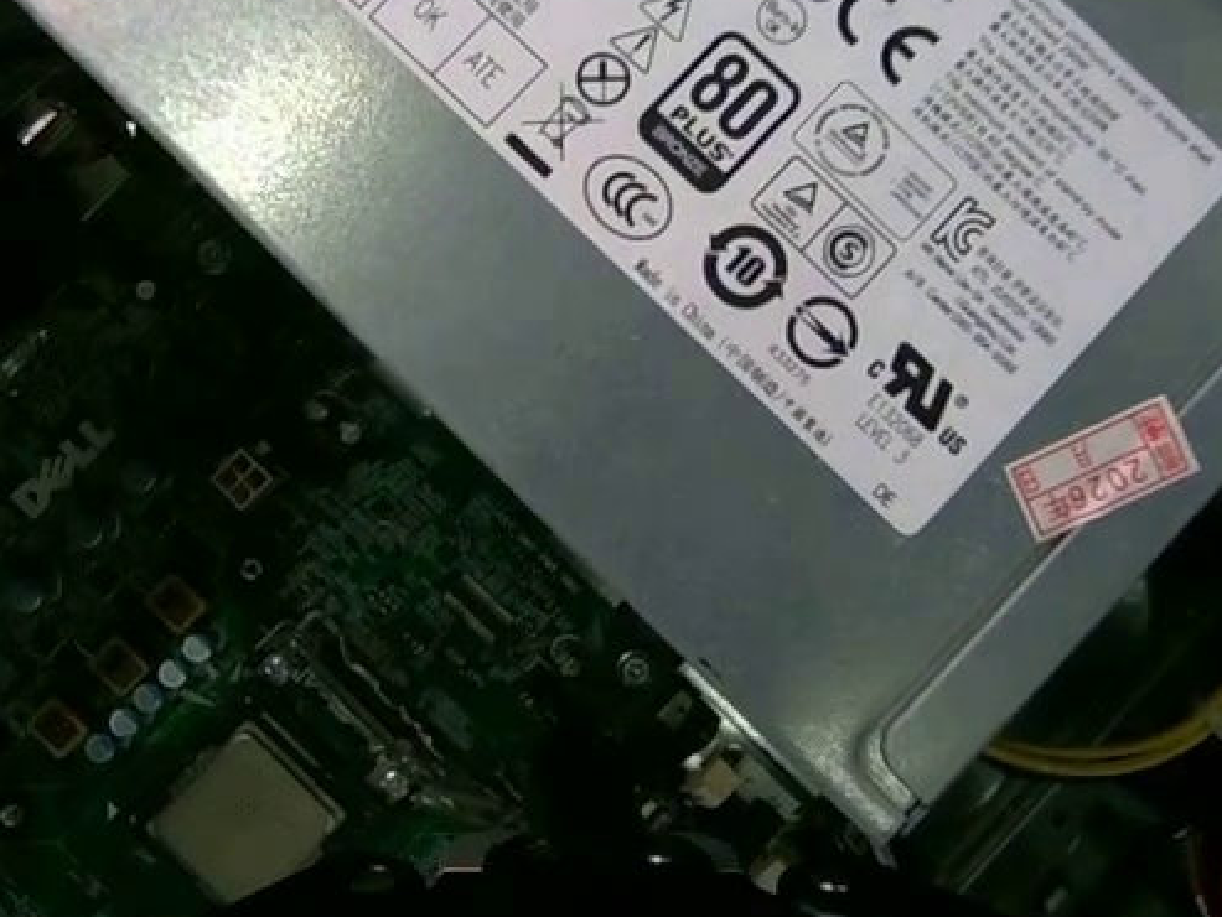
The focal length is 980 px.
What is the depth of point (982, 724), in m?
0.08
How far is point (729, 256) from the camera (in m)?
0.08
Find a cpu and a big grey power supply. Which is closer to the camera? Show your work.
Cpu: at (244, 814), depth ≈ 21.2 cm
Big grey power supply: at (762, 187), depth ≈ 8.2 cm
Comparison: 8.2 < 21.2
Closer: big grey power supply
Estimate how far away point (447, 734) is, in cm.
21.9
